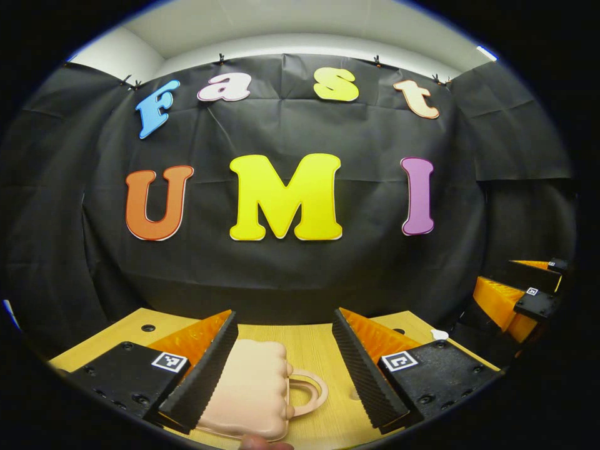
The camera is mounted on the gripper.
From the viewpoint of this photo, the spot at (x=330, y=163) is 54 cm away.
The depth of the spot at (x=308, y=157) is 53 cm.
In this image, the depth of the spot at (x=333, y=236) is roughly 54 cm.
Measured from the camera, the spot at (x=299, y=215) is 53 cm away.
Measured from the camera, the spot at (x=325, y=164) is 54 cm away.
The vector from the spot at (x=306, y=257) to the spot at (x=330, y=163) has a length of 31 cm.
